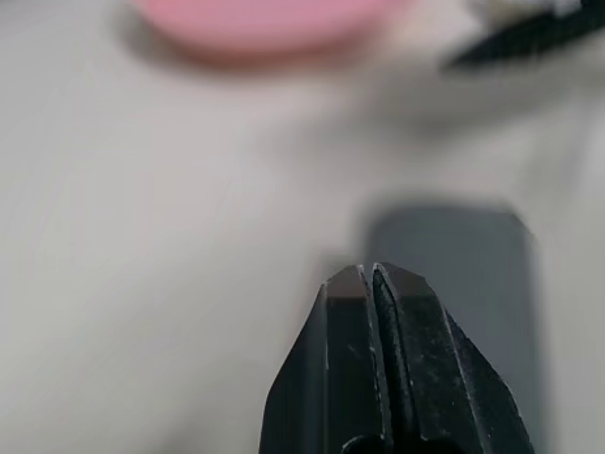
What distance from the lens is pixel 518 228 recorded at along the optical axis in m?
0.201

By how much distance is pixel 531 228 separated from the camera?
0.658 ft

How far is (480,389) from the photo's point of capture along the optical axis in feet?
0.206

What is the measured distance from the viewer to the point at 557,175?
22.3 centimetres

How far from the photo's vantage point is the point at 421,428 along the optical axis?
57 mm

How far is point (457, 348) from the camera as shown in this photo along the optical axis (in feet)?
0.221

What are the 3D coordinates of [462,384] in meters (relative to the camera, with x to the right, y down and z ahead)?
(0.020, 0.019, 0.063)

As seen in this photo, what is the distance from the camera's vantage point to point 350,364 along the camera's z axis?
0.215ft

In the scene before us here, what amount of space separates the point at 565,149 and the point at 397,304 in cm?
20.0

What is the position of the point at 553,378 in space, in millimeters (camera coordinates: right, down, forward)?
(78, 47, 156)

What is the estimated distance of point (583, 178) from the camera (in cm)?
22.0

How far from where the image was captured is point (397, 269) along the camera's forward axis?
8.5cm

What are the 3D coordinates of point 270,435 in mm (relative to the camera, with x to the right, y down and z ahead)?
(-4, 25, 60)

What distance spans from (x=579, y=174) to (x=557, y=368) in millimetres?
103
